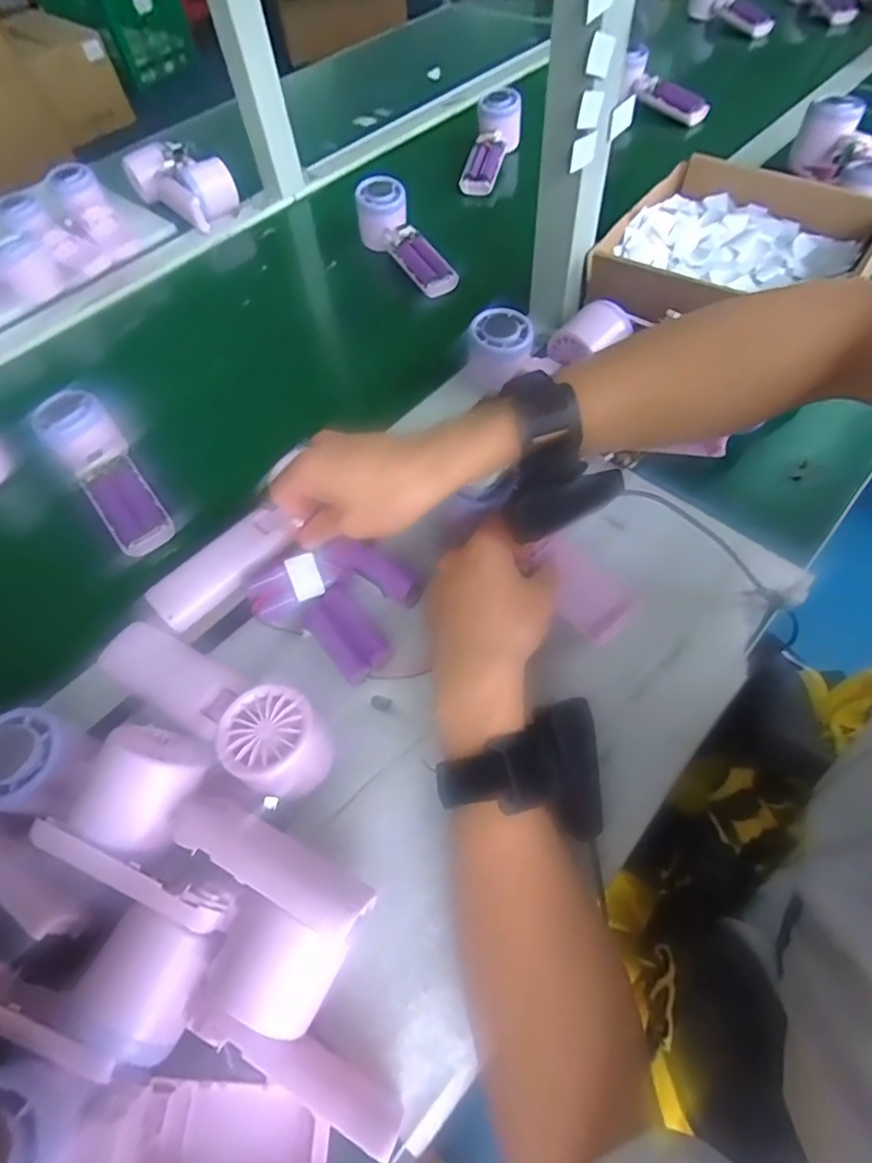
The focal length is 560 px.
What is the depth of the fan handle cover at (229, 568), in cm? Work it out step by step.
Opposite edges: (158, 617), (287, 516)
True size ~ 11.5 cm
Apparent size = sqrt((287 - 158)**2 + (617 - 516)**2) = 164 px
Distance = focal length * true size / apparent size = 560 * 11.5 / 164 = 39.3 cm
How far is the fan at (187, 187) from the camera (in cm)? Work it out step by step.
Opposite edges: (129, 152), (237, 210)
True size ~ 15.5 cm
Apparent size = sqrt((237 - 129)**2 + (210 - 152)**2) = 123 px
Distance = focal length * true size / apparent size = 560 * 15.5 / 123 = 70.6 cm
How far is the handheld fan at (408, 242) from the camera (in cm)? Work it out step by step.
Opposite edges: (363, 179), (437, 298)
True size ~ 15.8 cm
Apparent size = sqrt((437 - 363)**2 + (298 - 179)**2) = 140 px
Distance = focal length * true size / apparent size = 560 * 15.8 / 140 = 63.2 cm
